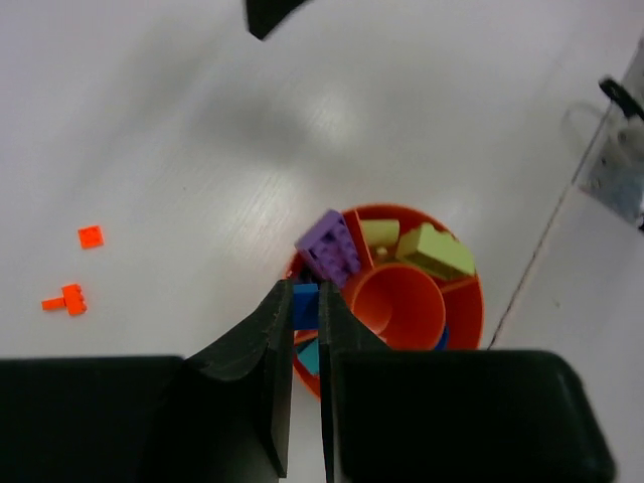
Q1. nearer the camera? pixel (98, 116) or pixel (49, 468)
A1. pixel (49, 468)

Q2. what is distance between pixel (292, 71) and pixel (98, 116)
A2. 17.6 cm

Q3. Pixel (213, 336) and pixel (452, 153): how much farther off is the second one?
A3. 5.8 cm

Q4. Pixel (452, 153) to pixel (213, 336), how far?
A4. 28.5 cm

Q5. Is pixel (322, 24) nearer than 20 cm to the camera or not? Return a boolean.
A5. false

